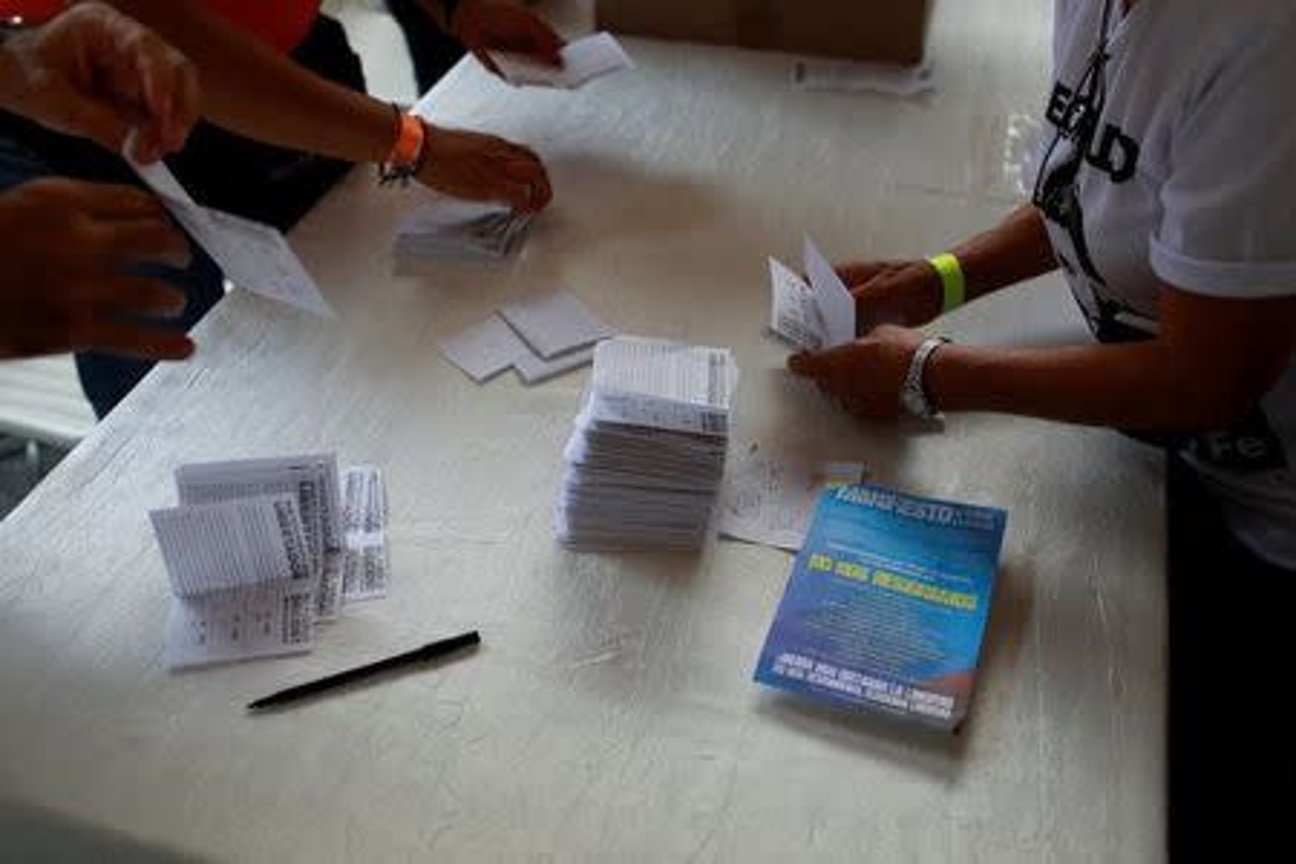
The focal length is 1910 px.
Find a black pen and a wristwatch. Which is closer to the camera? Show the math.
Black pen: pixel (367, 672), depth: about 123.9 cm
Wristwatch: pixel (914, 381), depth: about 140.5 cm
Compare the depths: 123.9 < 140.5
Closer to the camera: black pen
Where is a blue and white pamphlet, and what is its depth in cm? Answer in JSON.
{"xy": [888, 606], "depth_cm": 126.5}
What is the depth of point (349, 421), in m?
1.429
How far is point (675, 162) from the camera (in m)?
1.761
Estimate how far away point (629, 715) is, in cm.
121.6
